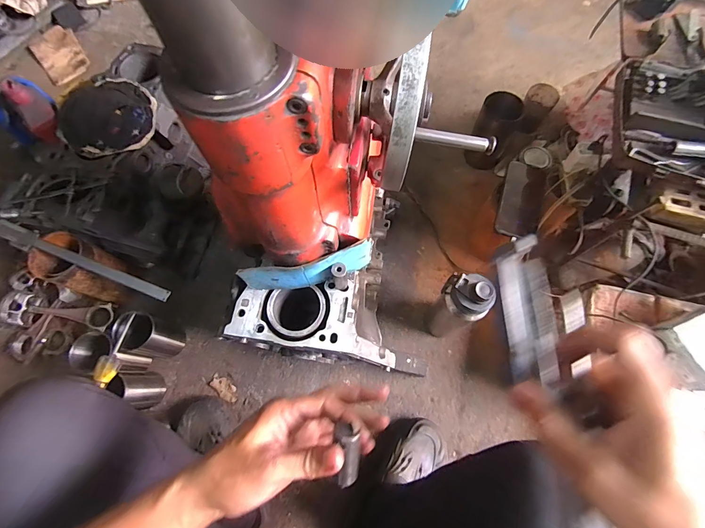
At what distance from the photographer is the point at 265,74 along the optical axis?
21.7 centimetres

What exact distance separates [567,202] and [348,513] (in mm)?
747

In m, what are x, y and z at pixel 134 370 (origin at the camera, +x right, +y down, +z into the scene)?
(-0.459, 0.225, 0.739)

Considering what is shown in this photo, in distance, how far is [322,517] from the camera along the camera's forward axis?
0.68 meters

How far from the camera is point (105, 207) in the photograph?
61.3cm

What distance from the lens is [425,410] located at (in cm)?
73.2

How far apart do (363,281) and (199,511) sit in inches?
18.18

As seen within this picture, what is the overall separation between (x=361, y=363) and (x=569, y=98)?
2.602 ft

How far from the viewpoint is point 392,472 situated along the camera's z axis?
63.6 centimetres

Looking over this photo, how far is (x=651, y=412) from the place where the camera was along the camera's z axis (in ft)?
0.63

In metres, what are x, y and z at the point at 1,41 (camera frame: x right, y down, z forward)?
(-1.030, -0.653, 1.030)

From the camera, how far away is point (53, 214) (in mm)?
623

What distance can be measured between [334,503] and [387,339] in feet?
1.10

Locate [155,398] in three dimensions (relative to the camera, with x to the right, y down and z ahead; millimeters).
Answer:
(-425, 291, 757)

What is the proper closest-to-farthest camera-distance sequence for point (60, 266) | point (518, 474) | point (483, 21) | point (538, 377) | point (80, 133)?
point (538, 377) → point (518, 474) → point (80, 133) → point (60, 266) → point (483, 21)

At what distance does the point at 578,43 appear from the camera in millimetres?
1129

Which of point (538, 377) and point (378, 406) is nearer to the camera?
point (538, 377)

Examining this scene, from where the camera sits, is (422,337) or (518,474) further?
(422,337)

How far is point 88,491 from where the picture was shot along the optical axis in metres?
0.35

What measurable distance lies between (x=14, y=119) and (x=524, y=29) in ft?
4.58

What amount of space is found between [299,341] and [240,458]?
259mm

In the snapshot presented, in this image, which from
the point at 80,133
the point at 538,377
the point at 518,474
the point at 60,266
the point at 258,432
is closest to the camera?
the point at 538,377
